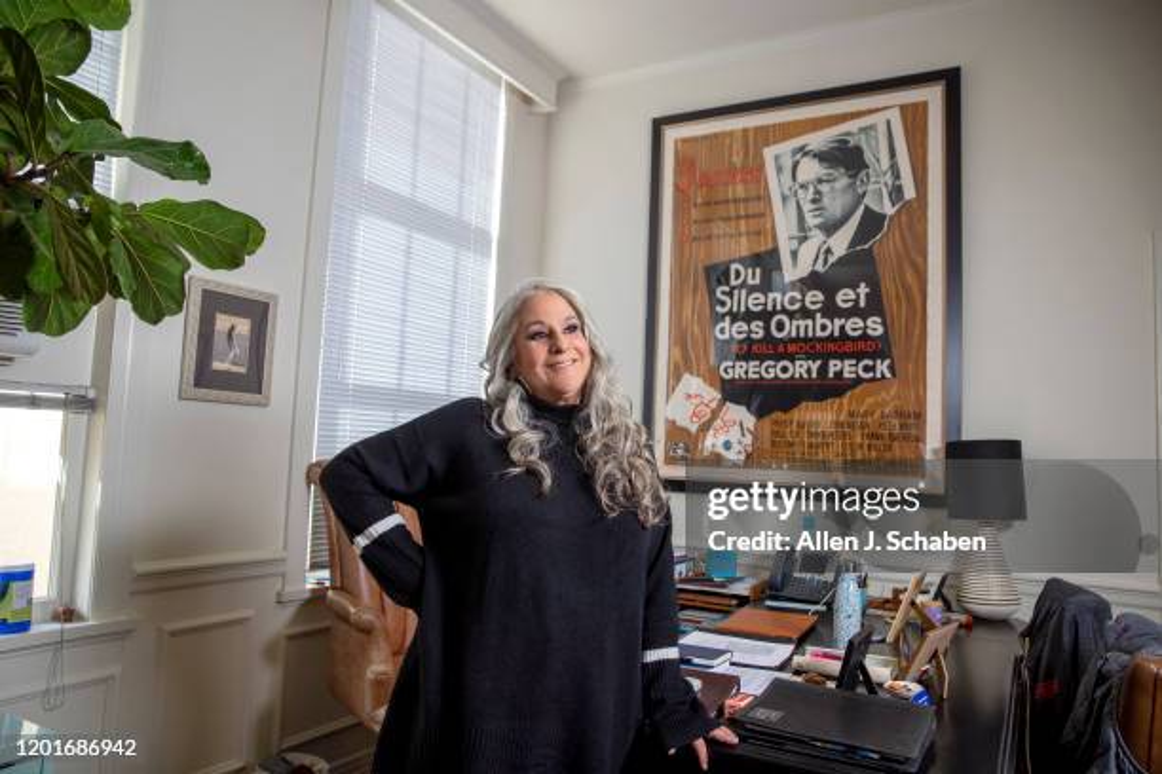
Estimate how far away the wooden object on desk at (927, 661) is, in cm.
157.4
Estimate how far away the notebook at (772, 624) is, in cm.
210.4
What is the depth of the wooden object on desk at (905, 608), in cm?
185.1
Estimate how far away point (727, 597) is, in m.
2.604
